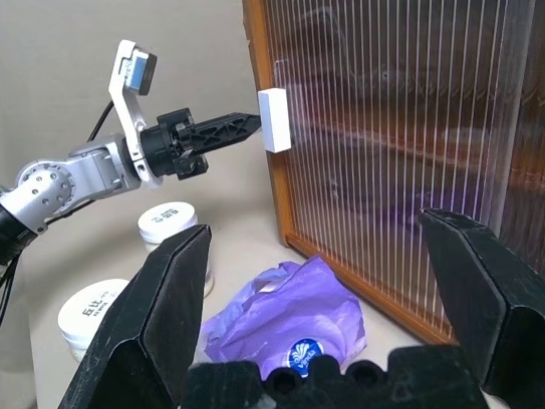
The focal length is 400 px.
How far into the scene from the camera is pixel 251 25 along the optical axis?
31.8 centimetres

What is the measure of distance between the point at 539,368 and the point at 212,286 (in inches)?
13.30

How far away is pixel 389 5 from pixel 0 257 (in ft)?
1.076

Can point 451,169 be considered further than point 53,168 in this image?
No

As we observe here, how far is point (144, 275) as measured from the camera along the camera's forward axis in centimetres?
8.0

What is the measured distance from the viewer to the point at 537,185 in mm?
189

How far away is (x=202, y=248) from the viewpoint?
0.100 m

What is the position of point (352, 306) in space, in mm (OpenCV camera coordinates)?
(56, 70, 273)

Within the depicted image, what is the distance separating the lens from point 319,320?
0.255 meters

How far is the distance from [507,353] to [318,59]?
247 mm

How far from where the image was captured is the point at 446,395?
0.182 feet

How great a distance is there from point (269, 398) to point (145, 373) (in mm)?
24

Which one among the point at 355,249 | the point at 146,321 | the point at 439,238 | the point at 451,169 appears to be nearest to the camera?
the point at 146,321

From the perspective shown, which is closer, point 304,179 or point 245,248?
point 304,179

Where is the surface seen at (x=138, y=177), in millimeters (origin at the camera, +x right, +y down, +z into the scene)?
(-121, -24, 352)

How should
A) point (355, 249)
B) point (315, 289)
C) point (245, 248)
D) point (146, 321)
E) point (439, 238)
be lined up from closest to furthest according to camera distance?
point (146, 321) → point (439, 238) → point (315, 289) → point (355, 249) → point (245, 248)

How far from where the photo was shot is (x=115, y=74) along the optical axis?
313mm

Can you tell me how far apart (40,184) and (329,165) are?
0.229 m

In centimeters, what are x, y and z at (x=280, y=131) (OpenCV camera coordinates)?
(0.7, -6.2, 33.6)

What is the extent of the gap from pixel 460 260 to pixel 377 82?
178 mm

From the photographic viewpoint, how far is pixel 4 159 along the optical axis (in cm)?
70.2

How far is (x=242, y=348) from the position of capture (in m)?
0.240
